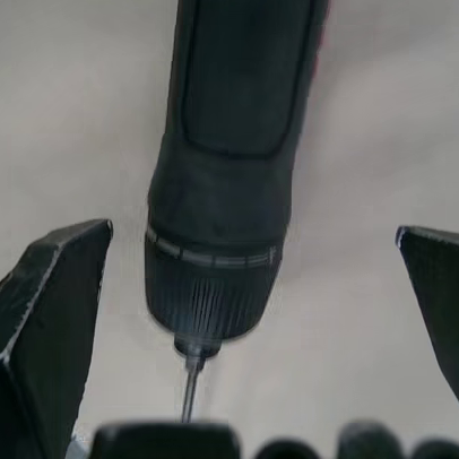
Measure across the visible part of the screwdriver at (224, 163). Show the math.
Physical size ≈ 3.5 cm
Opposite edges: (158, 154), (292, 174)
Size in pixels = √((292 - 158)² + (174 - 154)²) = 135 px
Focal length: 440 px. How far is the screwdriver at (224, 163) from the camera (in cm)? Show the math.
Depth = focal length · physical size / size in pixels = 440 · 3.5 / 135 = 11.4 cm
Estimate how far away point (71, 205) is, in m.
0.147
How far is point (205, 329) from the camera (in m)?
0.119
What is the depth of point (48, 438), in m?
0.065
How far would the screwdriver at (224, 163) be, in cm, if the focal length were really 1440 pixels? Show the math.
Depth = focal length · physical size / size in pixels = 1440 · 3.5 / 135 = 37.3 cm
